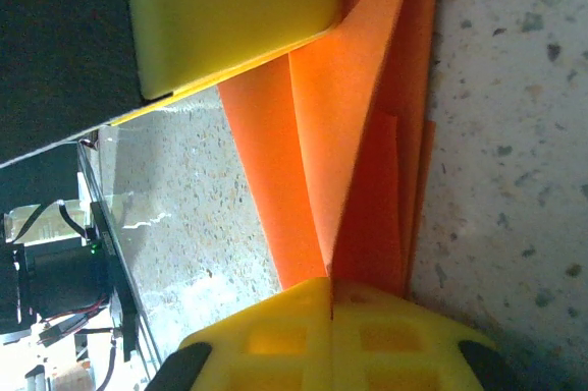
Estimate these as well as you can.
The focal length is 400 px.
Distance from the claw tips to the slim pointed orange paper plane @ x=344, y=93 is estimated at 4.8 centimetres.
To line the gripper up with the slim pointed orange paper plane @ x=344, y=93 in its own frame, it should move 0.2 centimetres right and 4.5 centimetres up.
